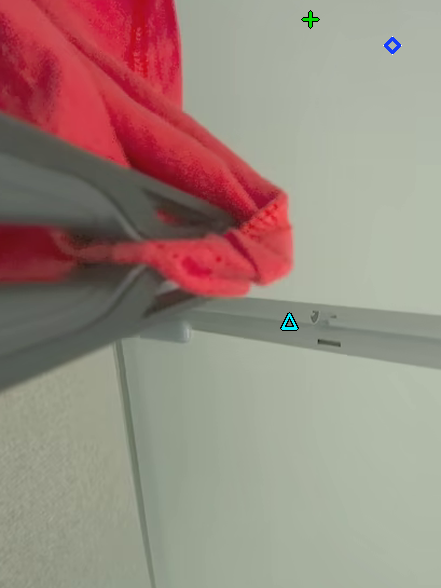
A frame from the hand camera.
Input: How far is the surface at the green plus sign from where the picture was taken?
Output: Roughly 23.3 inches from the viewpoint.
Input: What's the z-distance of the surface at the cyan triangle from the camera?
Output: Approximately 29.6 inches.
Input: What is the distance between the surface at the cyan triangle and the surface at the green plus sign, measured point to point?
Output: 15.7 inches
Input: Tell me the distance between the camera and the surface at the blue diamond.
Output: Roughly 21.7 inches from the viewpoint.
